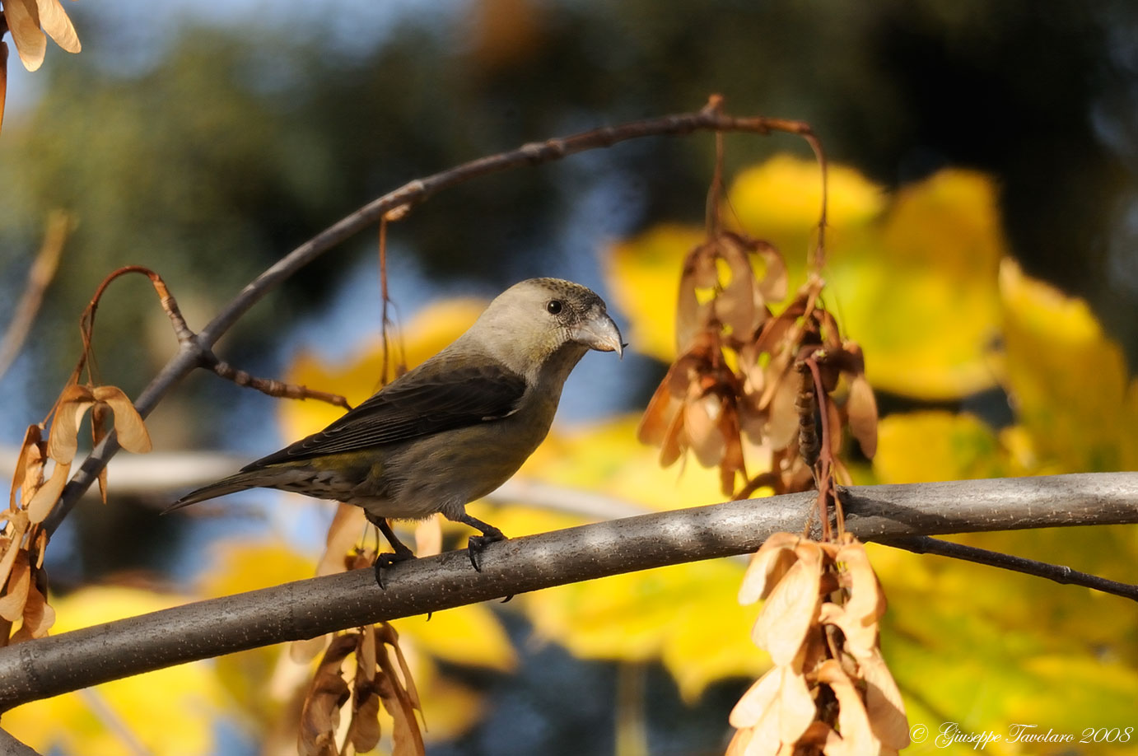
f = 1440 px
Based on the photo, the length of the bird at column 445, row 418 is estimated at 16 centimetres.
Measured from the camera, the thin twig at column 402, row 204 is 42 centimetres away.
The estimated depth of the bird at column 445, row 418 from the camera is 47 centimetres.
